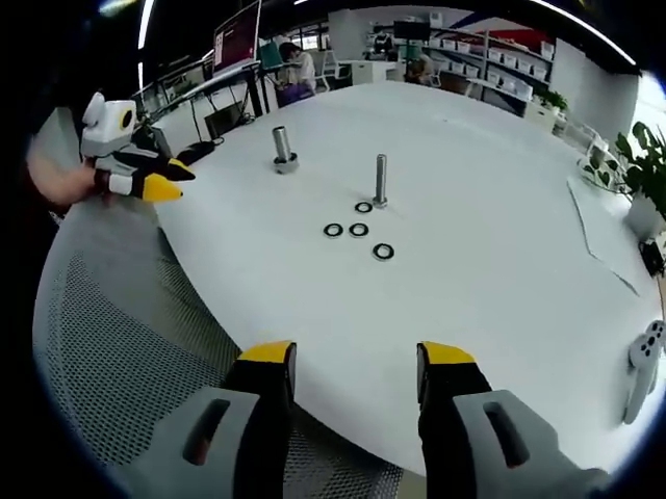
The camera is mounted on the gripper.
Q1. Is distance camera to point (358, 335) smaller than 80 mm?
A: Yes
B: No
A1. B: No

Q2. Is distance camera to point (407, 291) smaller than 240 mm?
A: No
B: Yes
A2. B: Yes

Q3. Is distance camera to point (516, 158) smaller than 800 mm?
A: No
B: Yes
A3. B: Yes

Q4. Is distance camera to point (502, 124) smaller than 300 mm?
A: No
B: Yes
A4. A: No

Q5. Is distance camera to point (356, 75) smaller than 1000 mm?
A: No
B: Yes
A5. A: No

